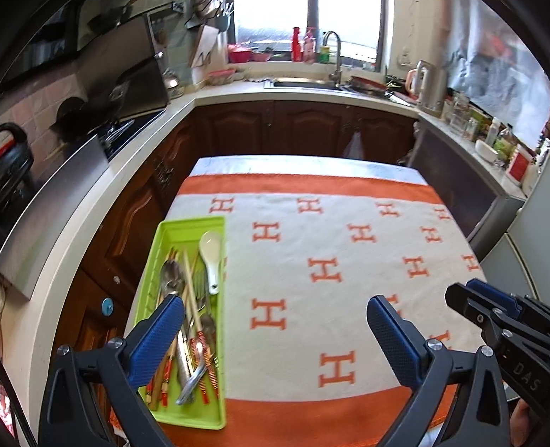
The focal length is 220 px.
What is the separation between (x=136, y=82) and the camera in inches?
23.94

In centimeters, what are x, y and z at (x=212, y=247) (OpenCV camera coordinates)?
(-9.9, 3.7, 33.5)

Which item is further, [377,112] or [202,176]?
[377,112]

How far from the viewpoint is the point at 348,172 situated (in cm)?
53.5

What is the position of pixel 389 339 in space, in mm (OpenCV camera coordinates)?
(53, 52, 78)

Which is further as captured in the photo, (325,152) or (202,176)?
(325,152)

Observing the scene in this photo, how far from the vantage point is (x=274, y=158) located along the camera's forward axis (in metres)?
0.57

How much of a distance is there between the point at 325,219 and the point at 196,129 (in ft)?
2.65

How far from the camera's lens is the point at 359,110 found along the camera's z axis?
0.86 meters

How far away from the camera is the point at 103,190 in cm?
32.5

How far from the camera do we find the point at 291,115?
891mm

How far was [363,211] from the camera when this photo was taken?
1.387ft

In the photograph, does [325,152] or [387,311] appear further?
[325,152]

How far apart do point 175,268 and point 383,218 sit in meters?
0.40

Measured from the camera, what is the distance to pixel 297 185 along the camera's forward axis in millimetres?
480

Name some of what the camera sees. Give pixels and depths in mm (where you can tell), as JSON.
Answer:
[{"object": "kettle", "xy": [430, 83], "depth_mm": 744}, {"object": "lime-green tray", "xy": [217, 413]}, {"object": "white ceramic spoon", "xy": [211, 253], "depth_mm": 328}]

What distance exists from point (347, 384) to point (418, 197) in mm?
469

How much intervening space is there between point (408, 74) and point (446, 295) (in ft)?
4.59
